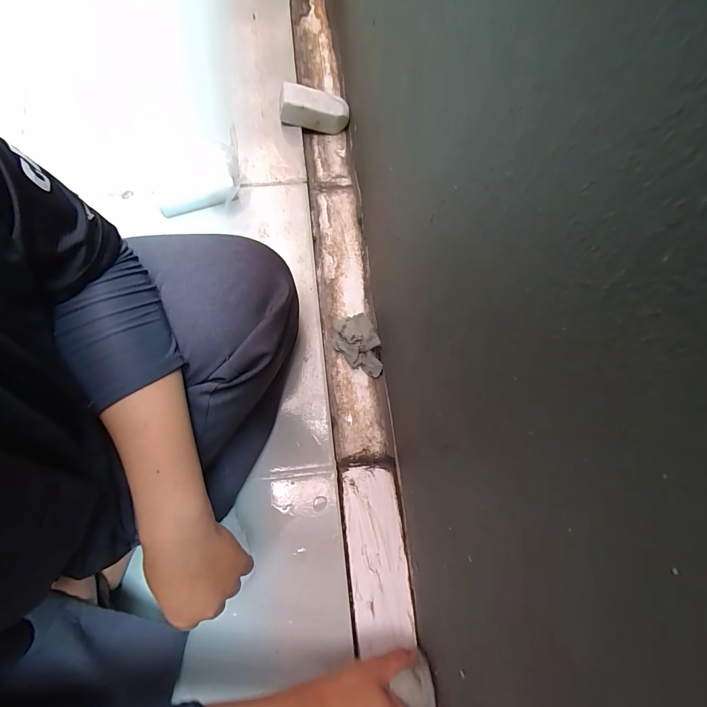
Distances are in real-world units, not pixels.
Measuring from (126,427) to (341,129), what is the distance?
0.504m

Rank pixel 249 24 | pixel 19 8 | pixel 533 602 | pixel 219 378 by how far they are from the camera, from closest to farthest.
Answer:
1. pixel 219 378
2. pixel 533 602
3. pixel 249 24
4. pixel 19 8

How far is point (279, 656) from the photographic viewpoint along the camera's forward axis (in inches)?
14.88

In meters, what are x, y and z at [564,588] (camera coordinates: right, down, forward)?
(0.220, 0.247, 0.382)

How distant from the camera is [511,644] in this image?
36.6 centimetres

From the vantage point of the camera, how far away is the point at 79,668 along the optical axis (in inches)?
11.60

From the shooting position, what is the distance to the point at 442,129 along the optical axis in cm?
55.2

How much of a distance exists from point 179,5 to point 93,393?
0.722 metres

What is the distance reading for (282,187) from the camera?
519mm

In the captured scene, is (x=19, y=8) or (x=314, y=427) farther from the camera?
(x=19, y=8)

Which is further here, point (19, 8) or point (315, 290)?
point (19, 8)

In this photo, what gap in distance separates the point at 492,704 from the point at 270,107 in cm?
75.1

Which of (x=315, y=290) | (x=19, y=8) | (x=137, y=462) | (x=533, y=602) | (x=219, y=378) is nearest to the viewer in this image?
(x=137, y=462)

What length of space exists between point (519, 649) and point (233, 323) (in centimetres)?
42.6

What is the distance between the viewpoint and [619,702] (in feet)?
1.055

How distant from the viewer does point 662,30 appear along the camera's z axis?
311 mm

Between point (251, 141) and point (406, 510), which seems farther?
point (251, 141)

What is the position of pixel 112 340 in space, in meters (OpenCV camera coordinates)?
(-0.179, -0.009, 0.271)

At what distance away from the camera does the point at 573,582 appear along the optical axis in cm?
38.1

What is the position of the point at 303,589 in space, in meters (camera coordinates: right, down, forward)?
(-0.057, 0.267, 0.407)

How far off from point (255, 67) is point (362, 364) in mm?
491

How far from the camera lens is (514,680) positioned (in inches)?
13.68

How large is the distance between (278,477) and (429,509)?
0.186 m
